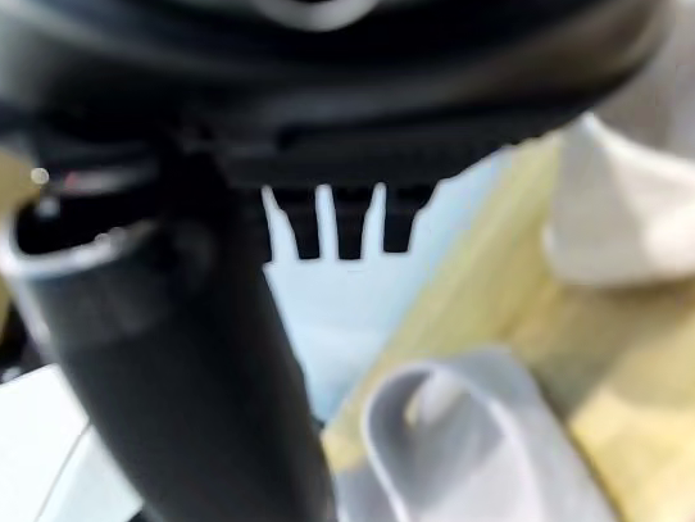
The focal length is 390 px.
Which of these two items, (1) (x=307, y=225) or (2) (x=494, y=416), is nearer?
(1) (x=307, y=225)

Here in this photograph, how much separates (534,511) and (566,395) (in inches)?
2.91

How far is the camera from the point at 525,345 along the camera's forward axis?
25.6cm

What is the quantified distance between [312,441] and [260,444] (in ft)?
0.051

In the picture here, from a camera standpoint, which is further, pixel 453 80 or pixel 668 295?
pixel 668 295

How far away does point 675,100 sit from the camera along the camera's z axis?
163 mm

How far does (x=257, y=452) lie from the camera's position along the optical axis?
6.7 centimetres

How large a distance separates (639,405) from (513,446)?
0.165 ft

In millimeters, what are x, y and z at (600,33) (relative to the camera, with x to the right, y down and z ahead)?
(29, -26, 44)

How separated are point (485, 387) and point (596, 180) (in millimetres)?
107

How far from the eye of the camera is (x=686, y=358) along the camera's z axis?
0.464ft

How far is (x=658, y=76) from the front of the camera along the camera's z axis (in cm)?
16.7

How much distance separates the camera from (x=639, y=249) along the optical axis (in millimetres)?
161

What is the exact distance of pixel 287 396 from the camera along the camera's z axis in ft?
0.233

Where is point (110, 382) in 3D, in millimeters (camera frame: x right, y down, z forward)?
(-33, 17, 54)

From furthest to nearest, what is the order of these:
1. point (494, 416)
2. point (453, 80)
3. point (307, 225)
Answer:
point (494, 416) > point (307, 225) > point (453, 80)

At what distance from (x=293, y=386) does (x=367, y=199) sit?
2.41 inches

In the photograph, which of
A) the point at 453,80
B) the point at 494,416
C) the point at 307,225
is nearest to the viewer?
the point at 453,80

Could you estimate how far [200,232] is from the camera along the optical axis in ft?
0.185

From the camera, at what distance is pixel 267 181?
67 millimetres

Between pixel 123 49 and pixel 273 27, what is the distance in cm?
1.7

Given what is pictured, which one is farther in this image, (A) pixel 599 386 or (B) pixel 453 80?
(A) pixel 599 386

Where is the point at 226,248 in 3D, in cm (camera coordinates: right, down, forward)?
(-1.9, -0.2, 6.0)
